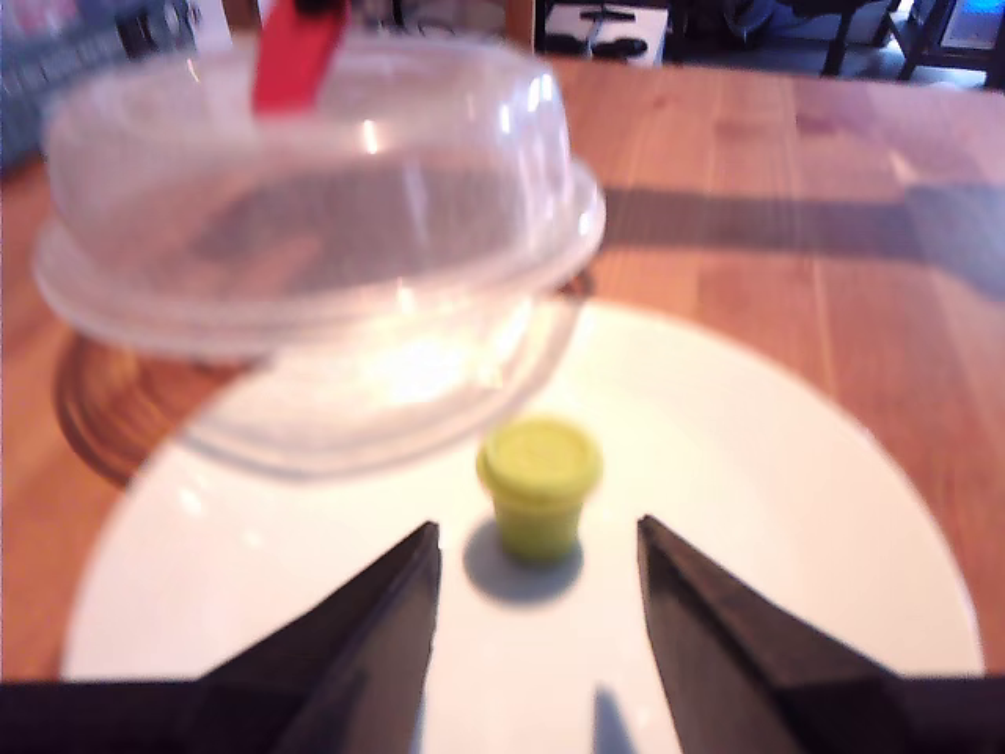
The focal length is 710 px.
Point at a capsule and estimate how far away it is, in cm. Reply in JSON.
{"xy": [539, 486], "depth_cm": 16.5}
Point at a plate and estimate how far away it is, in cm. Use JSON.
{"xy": [756, 501], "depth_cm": 19.8}
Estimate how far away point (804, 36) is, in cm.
297.9
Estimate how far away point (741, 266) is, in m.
0.310
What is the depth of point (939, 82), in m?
2.478
